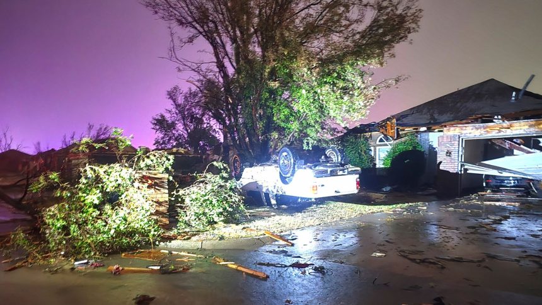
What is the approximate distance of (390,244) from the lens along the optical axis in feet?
20.4

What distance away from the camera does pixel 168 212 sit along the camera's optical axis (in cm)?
769

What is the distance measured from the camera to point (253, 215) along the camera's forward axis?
9859mm

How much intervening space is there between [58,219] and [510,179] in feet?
51.1

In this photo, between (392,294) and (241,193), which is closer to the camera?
(392,294)

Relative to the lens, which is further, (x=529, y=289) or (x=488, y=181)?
(x=488, y=181)

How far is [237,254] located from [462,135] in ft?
36.5

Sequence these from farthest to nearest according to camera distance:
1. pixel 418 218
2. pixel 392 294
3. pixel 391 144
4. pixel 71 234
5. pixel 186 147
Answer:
pixel 186 147 > pixel 391 144 > pixel 418 218 > pixel 71 234 > pixel 392 294

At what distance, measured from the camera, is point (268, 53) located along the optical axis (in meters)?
12.1

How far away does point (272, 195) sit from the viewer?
450 inches

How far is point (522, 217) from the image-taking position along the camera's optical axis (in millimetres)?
8688

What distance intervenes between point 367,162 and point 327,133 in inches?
235

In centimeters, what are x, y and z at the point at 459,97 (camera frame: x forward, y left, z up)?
(1755, -1015, 297)

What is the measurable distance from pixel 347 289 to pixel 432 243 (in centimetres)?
294

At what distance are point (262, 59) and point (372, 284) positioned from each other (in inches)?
396

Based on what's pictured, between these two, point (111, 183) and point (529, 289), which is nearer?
point (529, 289)

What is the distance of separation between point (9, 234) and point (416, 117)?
17.4 m

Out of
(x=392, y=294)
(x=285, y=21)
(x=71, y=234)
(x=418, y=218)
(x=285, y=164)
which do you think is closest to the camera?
(x=392, y=294)

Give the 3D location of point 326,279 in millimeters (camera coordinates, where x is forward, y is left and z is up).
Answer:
(4520, -764, -1759)

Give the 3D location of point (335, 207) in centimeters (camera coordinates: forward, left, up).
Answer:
(1109, -220, -188)

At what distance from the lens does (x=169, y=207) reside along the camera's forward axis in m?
7.98

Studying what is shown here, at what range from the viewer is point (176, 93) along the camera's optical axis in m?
22.0

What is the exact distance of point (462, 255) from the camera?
5395 mm
